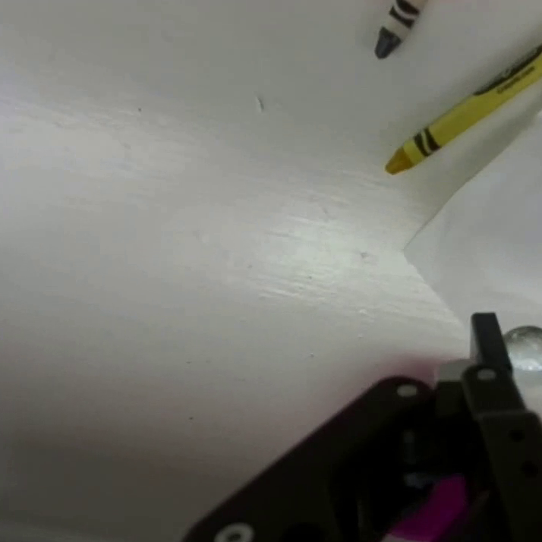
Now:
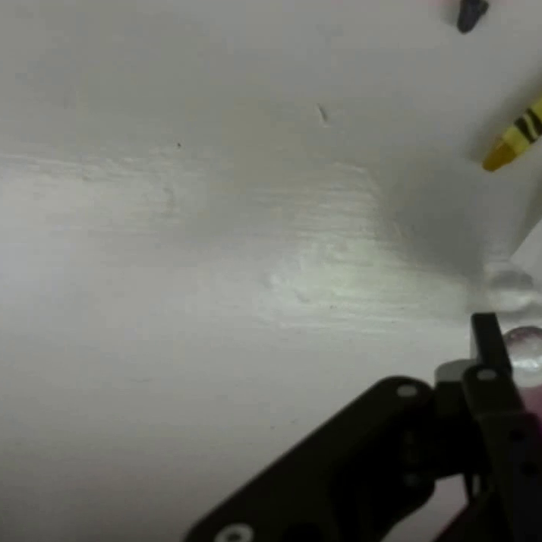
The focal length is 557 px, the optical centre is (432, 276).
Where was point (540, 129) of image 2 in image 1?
[433, 146]
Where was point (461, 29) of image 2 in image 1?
[378, 55]
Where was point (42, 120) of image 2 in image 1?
[33, 72]
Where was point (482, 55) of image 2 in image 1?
[395, 78]
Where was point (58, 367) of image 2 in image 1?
[16, 281]
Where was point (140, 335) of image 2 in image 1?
[89, 265]
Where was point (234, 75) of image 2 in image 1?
[193, 62]
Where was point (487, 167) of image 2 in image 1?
[389, 170]
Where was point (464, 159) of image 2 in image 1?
[372, 160]
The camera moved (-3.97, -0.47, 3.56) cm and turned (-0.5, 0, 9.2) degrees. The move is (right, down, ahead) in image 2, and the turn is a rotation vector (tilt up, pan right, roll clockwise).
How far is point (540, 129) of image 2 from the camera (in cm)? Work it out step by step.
Match in image 1: (433, 146)
Lens distortion: small
With the camera's turn undone = (433, 146) rotated by (0.5, 0, -9.2) degrees = (412, 142)
Parallax in x = 412 - 540 = -128 px
Pixels from centre = 412 - 432 = -20 px
Depth = (focal length * move right - pixels from centre * move ahead) / parallax = (557 * (-3.97) - (-20) * 3.56) / (-128) = (-2211.29 - (-71.2)) / (-128) = -2140.09 / (-128) = 16.7 cm
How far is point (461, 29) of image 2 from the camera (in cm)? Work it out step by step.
Match in image 1: (378, 55)
Lens distortion: small
With the camera's turn undone = (378, 55) rotated by (0.5, 0, -9.2) degrees = (343, 61)
Parallax in x = 343 - 461 = -118 px
Pixels from centre = 343 - 432 = -89 px
Depth = (focal length * move right - pixels from centre * move ahead) / parallax = (557 * (-3.97) - (-89) * 3.56) / (-118) = (-2211.29 - (-316.84)) / (-118) = -1894.45 / (-118) = 16.1 cm
